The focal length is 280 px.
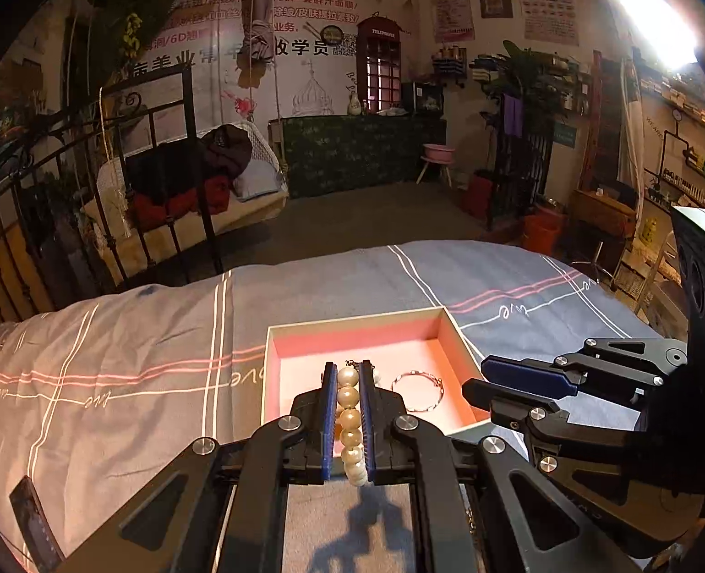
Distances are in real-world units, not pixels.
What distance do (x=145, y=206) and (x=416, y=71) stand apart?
3.193 m

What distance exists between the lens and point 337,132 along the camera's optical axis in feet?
7.405

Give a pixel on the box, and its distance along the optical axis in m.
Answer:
[361,322], 0.304 m

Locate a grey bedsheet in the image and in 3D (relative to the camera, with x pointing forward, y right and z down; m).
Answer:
[119, 355], at (0.310, -0.354, 0.101)

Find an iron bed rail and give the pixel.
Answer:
(165, 181)

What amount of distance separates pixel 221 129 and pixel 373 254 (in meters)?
1.600

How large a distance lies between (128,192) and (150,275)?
2.017 ft

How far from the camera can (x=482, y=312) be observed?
373mm

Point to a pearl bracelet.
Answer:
(349,420)

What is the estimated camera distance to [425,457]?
0.204 feet

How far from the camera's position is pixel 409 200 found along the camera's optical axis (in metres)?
2.359

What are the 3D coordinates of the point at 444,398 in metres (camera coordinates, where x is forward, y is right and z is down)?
(0.267, 0.096, 0.116)

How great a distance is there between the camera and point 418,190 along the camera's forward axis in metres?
2.614

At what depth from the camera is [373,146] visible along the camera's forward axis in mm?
2493

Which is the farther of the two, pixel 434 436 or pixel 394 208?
pixel 394 208

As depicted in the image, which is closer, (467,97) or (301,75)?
(301,75)

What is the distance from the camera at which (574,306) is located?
0.381m

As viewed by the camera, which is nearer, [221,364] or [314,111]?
[221,364]

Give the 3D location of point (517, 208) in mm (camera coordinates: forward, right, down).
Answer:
(2066, 1420, -686)

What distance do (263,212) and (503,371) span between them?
1444 mm

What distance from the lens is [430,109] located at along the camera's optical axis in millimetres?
2696
